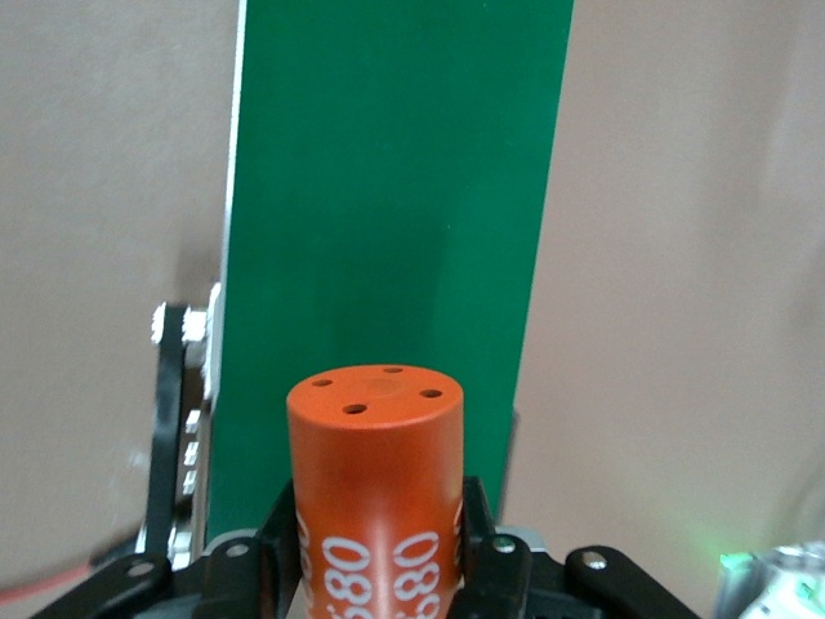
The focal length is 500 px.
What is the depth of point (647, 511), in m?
0.42
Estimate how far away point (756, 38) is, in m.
0.38
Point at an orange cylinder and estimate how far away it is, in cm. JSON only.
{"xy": [377, 431], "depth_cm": 11.2}
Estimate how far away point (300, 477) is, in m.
0.12
